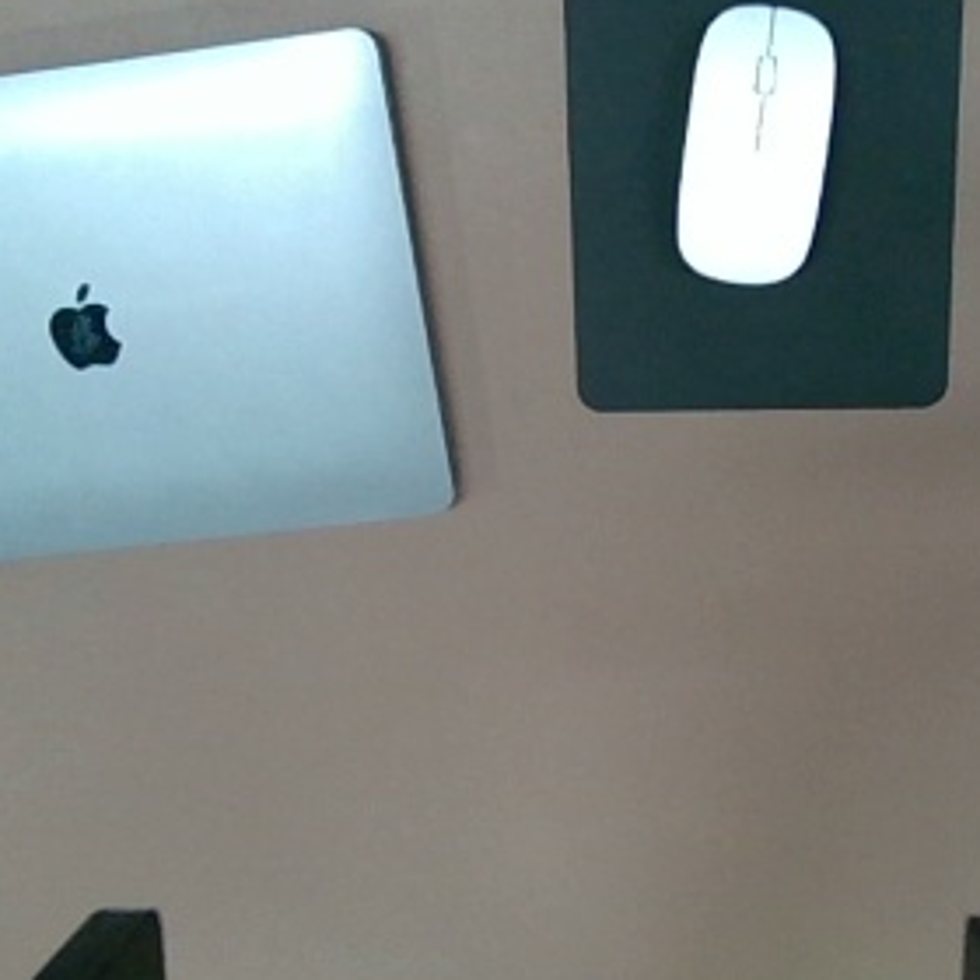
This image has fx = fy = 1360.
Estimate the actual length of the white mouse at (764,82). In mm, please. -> approximately 109mm
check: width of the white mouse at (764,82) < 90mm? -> yes
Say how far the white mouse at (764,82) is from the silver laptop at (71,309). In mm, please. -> approximately 316mm
